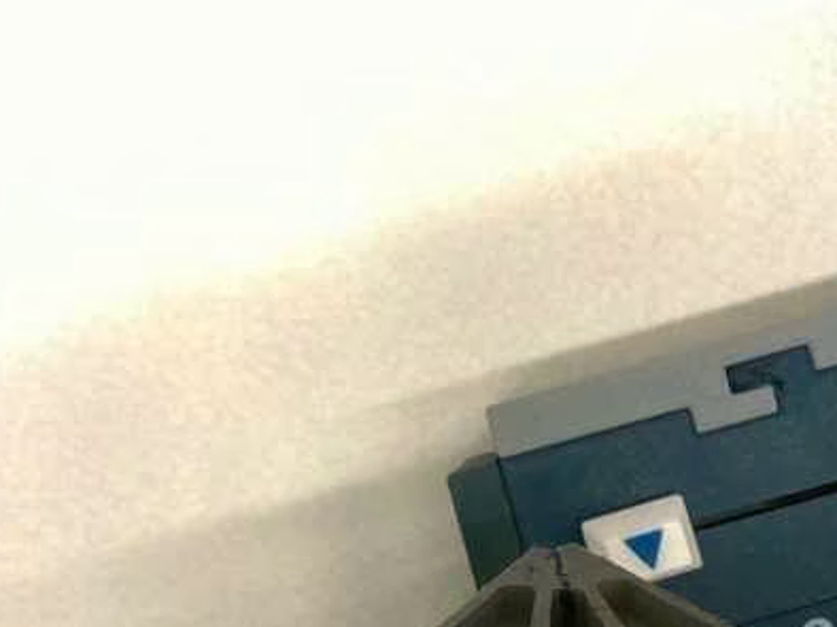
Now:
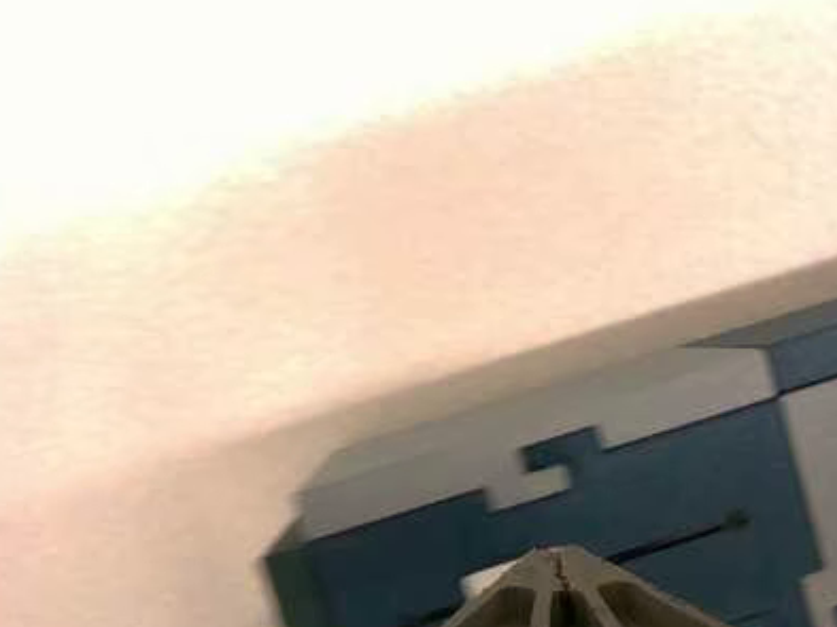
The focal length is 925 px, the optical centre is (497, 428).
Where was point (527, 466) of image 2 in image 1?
[736, 386]
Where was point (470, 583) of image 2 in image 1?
[668, 508]
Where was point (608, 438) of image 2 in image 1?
[823, 358]
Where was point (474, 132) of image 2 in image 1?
[638, 93]
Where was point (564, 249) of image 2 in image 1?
[727, 213]
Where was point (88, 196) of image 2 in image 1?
[250, 151]
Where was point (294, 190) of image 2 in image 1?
[454, 148]
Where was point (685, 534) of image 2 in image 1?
out of view
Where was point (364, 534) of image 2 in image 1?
[559, 452]
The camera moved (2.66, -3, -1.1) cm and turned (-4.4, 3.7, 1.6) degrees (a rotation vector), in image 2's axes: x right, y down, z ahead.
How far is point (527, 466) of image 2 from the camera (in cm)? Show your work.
Match in image 1: (736, 386)
Lens distortion: small
Without the rotation = (736, 386) rotated by (4.4, -3.7, -1.6) degrees = (672, 310)
Shift in y = 310 − 466 = -156 px
Pixels from centre = 310 − 428 = -118 px
Depth = (focal length × move down − pixels from centre × move ahead) / shift = (925 × (-3) − (-118) × (-1.1)) / (-156) = (-2775 − 129.8) / (-156) = -2904.8 / (-156) = 18.6 cm
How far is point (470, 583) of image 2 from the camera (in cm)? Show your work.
Match in image 1: (668, 508)
Lens distortion: small
Without the rotation = (668, 508) rotated by (4.4, -3.7, -1.6) degrees = (608, 432)
Shift in y = 432 − 583 = -151 px
Pixels from centre = 432 − 428 = 4 px
Depth = (focal length × move down − pixels from centre × move ahead) / shift = (925 × (-3) − 4 × (-1.1)) / (-151) = (-2775 − (-4.4)) / (-151) = -2770.6 / (-151) = 18.3 cm
